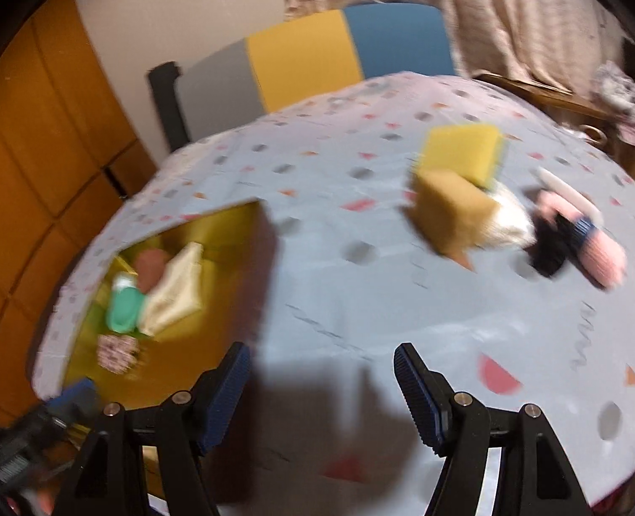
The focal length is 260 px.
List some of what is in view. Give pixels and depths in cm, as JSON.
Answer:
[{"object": "tan sponge", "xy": [452, 210], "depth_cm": 18.9}]

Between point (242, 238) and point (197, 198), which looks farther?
point (197, 198)

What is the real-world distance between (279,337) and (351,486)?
0.430ft

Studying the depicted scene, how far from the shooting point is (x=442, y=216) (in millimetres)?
207

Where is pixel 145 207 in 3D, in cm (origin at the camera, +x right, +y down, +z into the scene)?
(-44.9, -14.0, 56.2)

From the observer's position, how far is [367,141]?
0.43m

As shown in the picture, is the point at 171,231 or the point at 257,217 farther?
the point at 171,231

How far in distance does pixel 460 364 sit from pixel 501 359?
34 mm

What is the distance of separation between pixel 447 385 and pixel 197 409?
86 mm

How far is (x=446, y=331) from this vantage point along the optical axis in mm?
173

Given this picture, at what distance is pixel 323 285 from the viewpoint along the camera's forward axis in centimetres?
23.3

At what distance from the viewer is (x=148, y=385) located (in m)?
0.20

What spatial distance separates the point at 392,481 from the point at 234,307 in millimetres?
158

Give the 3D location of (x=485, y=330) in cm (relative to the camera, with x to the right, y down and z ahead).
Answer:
(12.9, 5.3, 16.3)

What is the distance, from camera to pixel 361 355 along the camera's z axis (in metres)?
0.18

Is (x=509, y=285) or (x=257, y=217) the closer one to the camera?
(x=509, y=285)

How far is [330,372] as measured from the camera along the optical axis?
0.17m

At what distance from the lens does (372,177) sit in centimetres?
33.8
